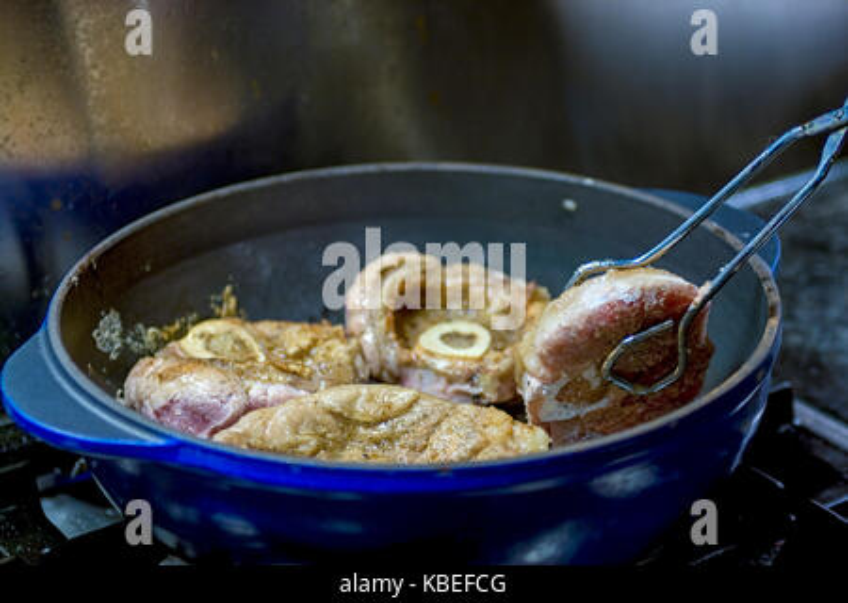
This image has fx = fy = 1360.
Prompt: So how far away from us is the searing meat @ (385, 426) in this picture? [centimeters]
Response: 48.8 centimetres

Prompt: The searing meat @ (385, 426) — real length? [centimeters]
Response: 11.5 centimetres

